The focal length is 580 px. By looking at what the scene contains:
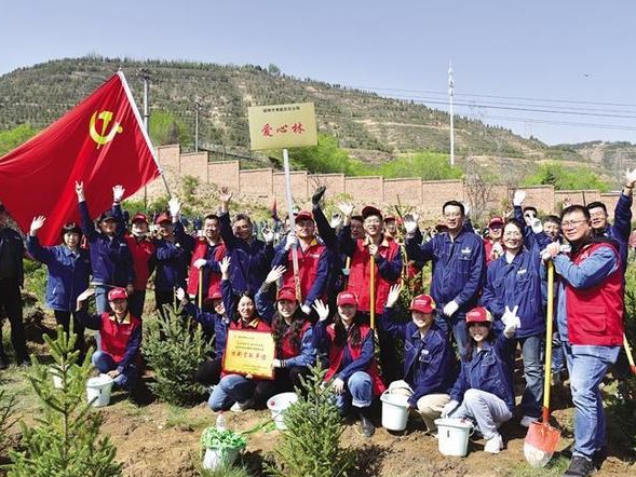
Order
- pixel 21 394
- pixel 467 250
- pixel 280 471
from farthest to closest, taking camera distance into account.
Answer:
pixel 21 394
pixel 467 250
pixel 280 471

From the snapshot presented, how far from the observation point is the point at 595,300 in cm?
425

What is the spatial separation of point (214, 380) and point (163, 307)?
1.21 metres

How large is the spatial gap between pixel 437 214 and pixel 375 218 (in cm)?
3862

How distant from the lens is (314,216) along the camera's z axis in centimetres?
626

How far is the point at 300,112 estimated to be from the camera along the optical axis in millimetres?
7031

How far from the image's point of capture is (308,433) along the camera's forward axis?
4.42 metres

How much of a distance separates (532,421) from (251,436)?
2.63 metres

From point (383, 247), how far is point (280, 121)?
6.86 ft

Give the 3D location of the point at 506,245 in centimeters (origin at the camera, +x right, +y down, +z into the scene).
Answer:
(182, 7, 551)

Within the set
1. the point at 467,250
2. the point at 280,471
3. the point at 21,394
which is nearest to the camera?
the point at 280,471

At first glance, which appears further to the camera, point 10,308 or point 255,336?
point 10,308

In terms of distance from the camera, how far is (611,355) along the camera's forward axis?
13.9 ft

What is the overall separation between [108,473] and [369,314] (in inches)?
126

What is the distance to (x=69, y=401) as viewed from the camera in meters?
3.56

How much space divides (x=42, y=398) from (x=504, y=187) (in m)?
44.2

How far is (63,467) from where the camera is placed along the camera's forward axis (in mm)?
3457

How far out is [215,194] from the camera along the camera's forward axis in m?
47.6

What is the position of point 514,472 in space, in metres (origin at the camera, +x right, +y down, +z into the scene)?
(1.58, 1.88, 4.59)

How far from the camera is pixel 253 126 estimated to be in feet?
23.4

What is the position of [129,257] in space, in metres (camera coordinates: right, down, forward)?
(-2.39, 0.24, 7.36)

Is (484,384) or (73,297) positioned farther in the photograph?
(73,297)
